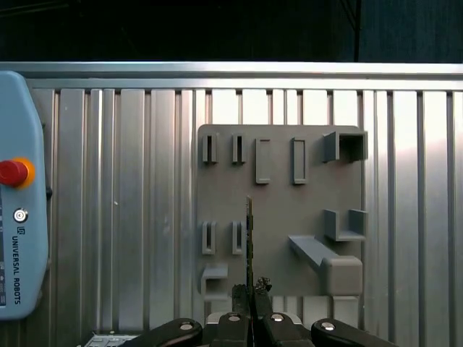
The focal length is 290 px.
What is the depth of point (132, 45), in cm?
118.0
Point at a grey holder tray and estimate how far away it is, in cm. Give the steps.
Pixel: (299, 171)
Endpoints: (282, 126), (282, 295)
Span in pixels = 295 − 126 = 169 px
Actual span ≈ 21.5 cm
Distance = focal length × actual span / span in pixels = 290 × 21.5 / 169 = 36.9 cm
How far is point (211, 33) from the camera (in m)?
1.187
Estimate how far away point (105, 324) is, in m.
0.366
